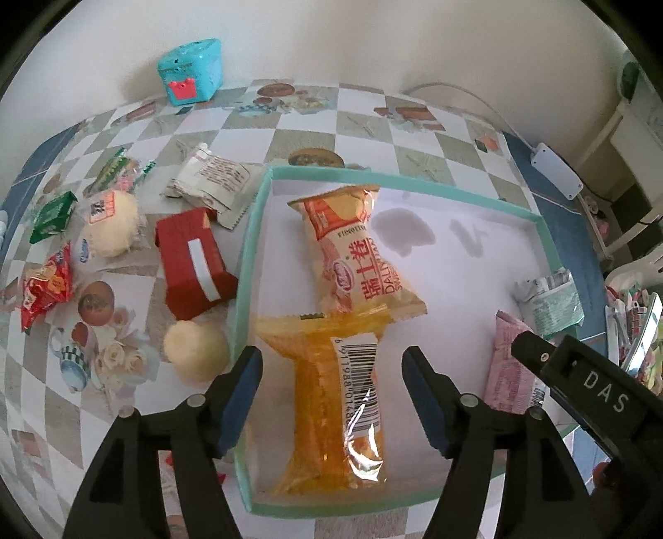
Tell me the distance from the viewpoint to the spot at pixel (437, 95). A rough figure will do. Don't use digits.
Thirty-one centimetres
Distance from camera: which is greater, the spot at pixel (293, 153) or the spot at pixel (335, 100)?
The spot at pixel (335, 100)
am i right that the spot at pixel (465, 246) is further from camera than the spot at pixel (484, 395)
Answer yes or no.
Yes
Find the distance between the spot at pixel (308, 129) and the camera. A rough figure will do. Don't use digits.
Twenty-five centimetres
Is the gap between the camera and the spot at pixel (249, 149) smaller than 11 centimetres? Answer yes or no.
No
If I drew a straight line from the spot at pixel (249, 149) to the spot at pixel (437, 95), how long would it be? A rough figure will do. Don't use digits.
Thirty-two centimetres
